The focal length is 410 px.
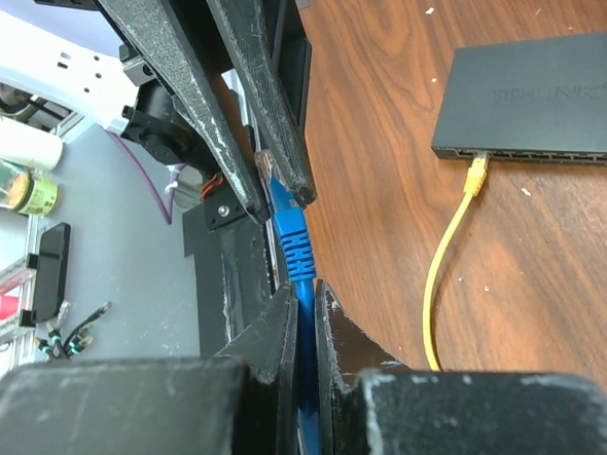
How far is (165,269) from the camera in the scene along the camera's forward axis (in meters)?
0.549

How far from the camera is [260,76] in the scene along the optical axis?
11.1 cm

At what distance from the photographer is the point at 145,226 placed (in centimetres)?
60.4

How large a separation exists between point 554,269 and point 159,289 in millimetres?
456

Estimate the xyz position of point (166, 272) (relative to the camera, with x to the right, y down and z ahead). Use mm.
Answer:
(-184, 61, 546)

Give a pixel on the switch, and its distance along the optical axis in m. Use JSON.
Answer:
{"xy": [550, 89], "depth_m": 0.312}

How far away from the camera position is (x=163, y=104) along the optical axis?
42.5 cm

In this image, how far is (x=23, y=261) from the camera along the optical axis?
2.472ft

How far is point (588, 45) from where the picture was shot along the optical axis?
1.003 feet

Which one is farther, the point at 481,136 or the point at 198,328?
the point at 198,328

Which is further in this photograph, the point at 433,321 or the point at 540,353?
the point at 433,321

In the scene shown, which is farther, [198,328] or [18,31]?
[198,328]

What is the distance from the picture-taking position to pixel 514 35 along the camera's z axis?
0.368 metres

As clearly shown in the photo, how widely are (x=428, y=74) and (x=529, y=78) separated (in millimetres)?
107

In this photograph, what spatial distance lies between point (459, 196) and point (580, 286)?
0.117 metres

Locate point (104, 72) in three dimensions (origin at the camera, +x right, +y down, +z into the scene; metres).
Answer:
(-0.194, -0.152, 0.400)

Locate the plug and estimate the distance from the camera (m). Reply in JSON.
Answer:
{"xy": [291, 238], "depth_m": 0.122}

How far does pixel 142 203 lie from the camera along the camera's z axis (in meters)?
0.627

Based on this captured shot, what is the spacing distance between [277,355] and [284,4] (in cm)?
11.9
